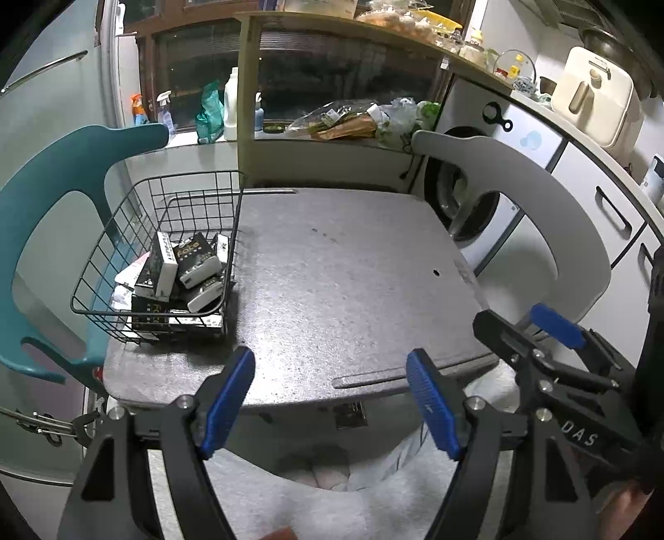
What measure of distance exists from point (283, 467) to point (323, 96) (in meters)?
1.404

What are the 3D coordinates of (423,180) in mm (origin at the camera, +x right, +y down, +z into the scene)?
(434, -474, 1062)

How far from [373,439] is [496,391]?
1.584ft

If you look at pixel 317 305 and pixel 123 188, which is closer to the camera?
pixel 317 305

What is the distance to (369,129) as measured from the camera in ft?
3.160

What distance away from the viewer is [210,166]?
92.8 centimetres

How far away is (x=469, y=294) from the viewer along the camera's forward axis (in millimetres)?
444

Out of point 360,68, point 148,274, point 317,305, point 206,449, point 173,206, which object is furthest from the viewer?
point 360,68

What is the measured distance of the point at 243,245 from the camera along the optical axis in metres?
0.429

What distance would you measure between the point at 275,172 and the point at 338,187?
0.300 m

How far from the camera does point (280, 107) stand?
931 millimetres

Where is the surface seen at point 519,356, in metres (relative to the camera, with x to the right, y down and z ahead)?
(0.091, 0.036, 0.094)

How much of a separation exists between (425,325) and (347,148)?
2.899ft

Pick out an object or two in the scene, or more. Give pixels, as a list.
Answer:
- basket (125,233)

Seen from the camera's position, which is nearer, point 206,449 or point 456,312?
point 206,449

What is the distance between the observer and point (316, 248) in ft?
1.476

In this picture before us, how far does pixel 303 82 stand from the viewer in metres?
0.861

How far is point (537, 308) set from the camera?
16.4cm
